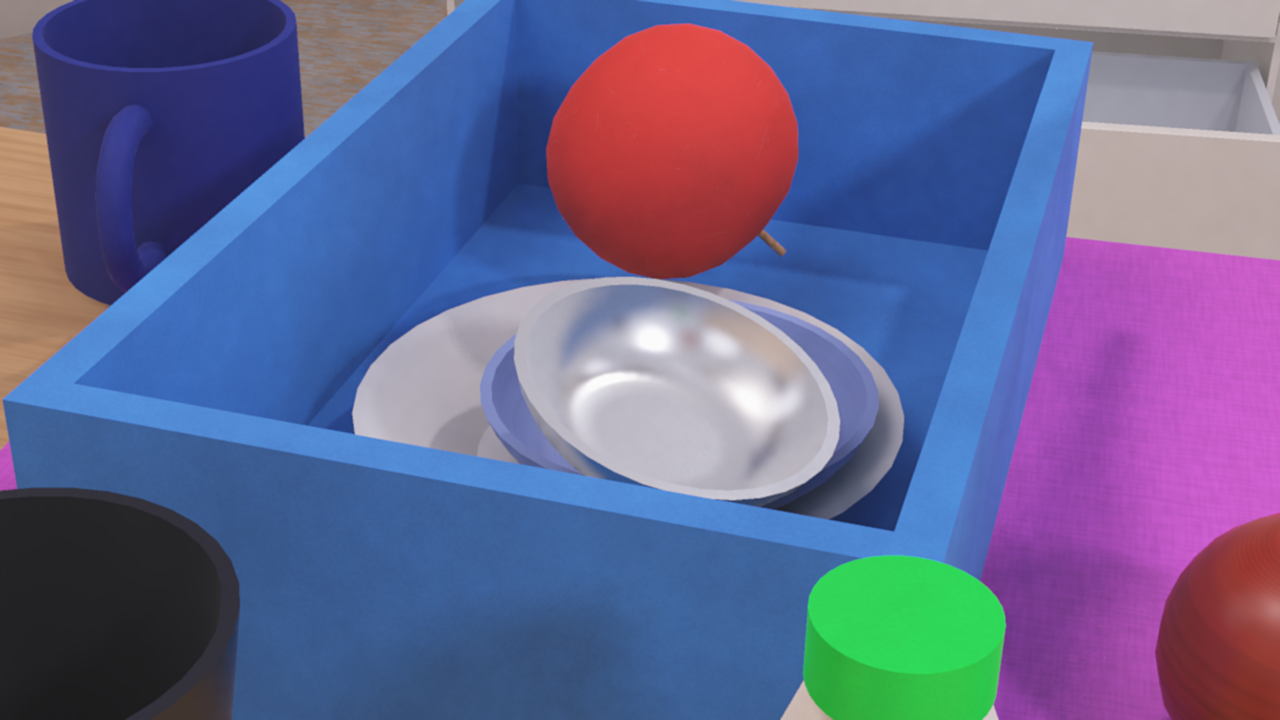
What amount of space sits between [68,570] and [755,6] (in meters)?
0.35

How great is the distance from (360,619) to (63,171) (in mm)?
245

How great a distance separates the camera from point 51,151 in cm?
60.3

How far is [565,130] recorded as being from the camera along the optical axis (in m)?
0.56

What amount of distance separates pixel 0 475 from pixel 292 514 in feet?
0.51

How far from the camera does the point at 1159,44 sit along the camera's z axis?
6.211ft

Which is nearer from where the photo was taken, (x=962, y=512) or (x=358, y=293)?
(x=962, y=512)

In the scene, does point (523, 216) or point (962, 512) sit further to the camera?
point (523, 216)

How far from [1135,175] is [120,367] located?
3.822ft

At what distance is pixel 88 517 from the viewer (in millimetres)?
364

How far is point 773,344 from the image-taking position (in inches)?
19.21

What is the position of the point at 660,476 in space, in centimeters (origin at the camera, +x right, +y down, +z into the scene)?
(0.5, 2.7, 46.2)

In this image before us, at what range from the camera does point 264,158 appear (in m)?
0.60

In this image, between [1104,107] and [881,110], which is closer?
[881,110]

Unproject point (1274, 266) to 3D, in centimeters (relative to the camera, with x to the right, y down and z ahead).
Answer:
(21.1, -3.1, 65.1)

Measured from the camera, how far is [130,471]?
16.32 inches

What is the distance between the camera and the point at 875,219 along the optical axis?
0.66 m
